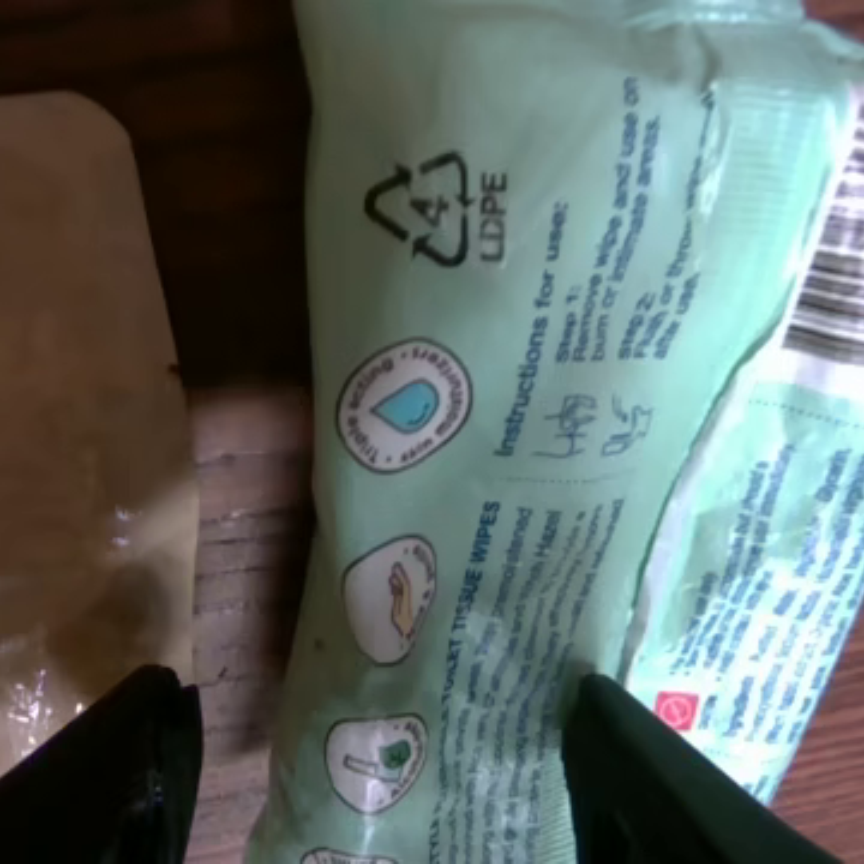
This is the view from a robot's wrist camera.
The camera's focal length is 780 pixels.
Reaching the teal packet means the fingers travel 1 in to the right, 2 in up and 0 in back.
